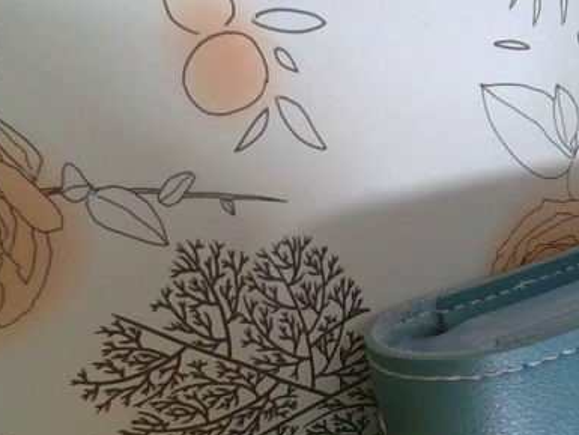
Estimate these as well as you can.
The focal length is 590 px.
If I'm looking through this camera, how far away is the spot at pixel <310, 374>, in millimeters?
94mm

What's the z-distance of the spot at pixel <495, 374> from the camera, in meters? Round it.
0.08m

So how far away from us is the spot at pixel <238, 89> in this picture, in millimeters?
85mm

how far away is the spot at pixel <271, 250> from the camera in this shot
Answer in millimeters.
89mm

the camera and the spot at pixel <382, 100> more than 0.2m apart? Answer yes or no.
no

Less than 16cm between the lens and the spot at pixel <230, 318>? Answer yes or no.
yes

